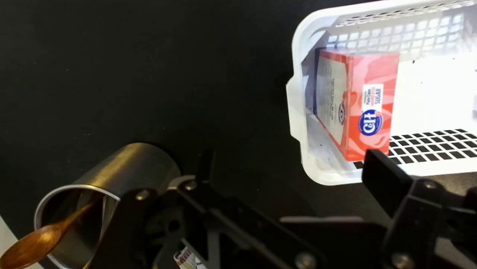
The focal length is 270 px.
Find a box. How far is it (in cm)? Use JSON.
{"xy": [355, 89], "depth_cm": 23.5}
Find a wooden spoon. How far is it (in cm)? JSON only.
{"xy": [28, 250], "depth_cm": 29.9}
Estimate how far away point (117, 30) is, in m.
0.403
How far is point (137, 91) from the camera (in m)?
0.430
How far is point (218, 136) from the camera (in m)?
0.443
